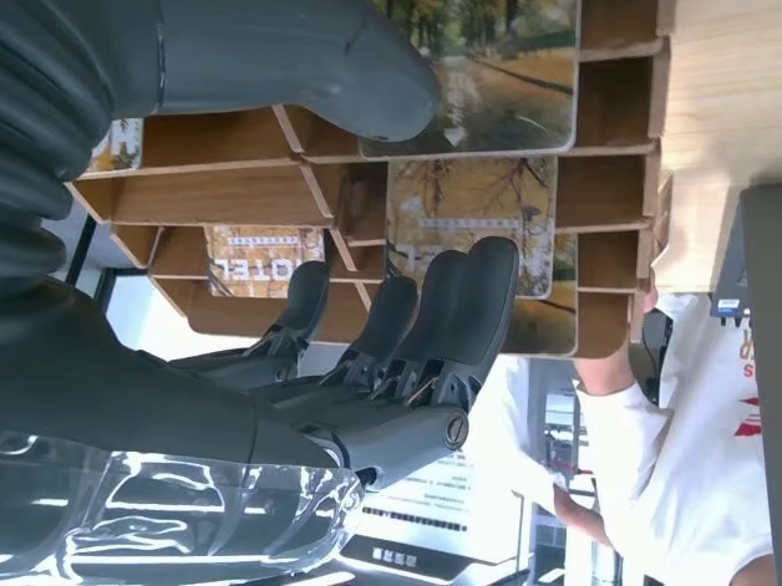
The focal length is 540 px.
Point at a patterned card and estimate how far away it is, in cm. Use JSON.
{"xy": [461, 200], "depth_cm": 16.6}
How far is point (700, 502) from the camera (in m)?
0.702
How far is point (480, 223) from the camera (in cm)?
16.5
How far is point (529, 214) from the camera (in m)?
0.160
